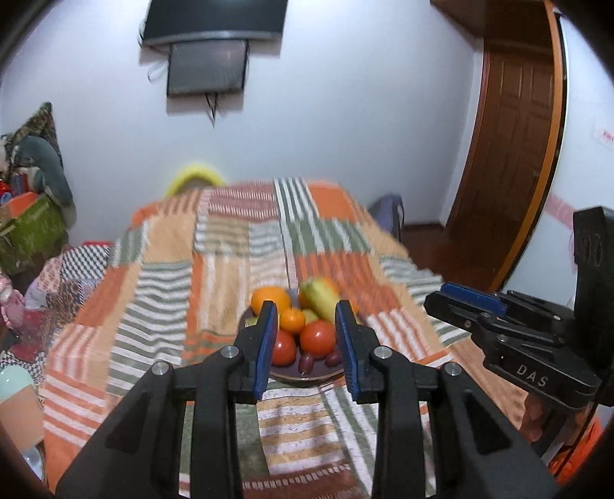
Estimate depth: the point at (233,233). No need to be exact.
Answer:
50 cm
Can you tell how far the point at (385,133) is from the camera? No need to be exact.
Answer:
140 cm
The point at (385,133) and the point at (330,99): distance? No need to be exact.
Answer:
46 cm
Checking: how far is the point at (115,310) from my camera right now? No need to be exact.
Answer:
29 cm
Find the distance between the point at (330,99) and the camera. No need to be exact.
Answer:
117 cm
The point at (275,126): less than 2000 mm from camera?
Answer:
yep
